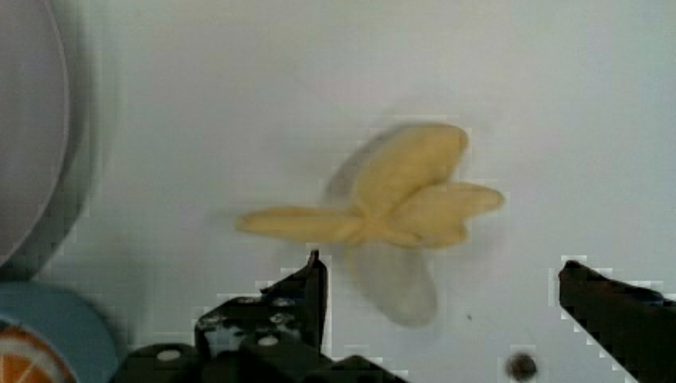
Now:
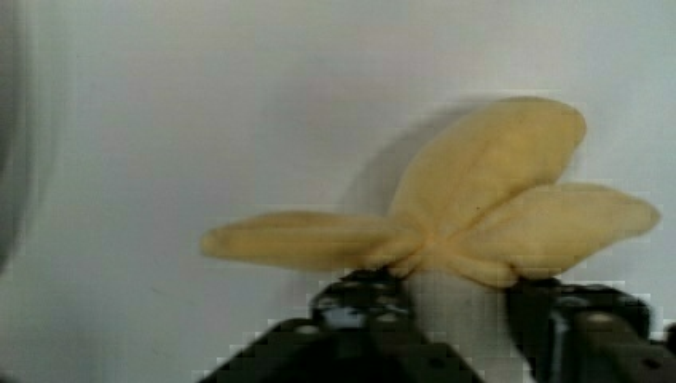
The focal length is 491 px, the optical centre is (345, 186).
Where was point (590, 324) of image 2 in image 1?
on the gripper
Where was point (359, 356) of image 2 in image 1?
on the gripper
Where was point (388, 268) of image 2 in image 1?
on the gripper
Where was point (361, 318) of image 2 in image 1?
on the gripper
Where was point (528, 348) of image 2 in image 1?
on the gripper
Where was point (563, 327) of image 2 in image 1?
on the gripper
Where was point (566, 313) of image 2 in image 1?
on the gripper
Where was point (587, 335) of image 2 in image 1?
on the gripper
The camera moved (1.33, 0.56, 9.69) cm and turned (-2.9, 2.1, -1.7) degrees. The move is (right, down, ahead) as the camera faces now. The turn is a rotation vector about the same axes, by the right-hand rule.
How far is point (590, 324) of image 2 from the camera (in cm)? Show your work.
In image 1: it moves with the camera, so can't triangulate
Depth ≈ 11.2 cm
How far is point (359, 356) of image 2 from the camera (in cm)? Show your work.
In image 1: it moves with the camera, so can't triangulate
Depth ≈ 10.5 cm
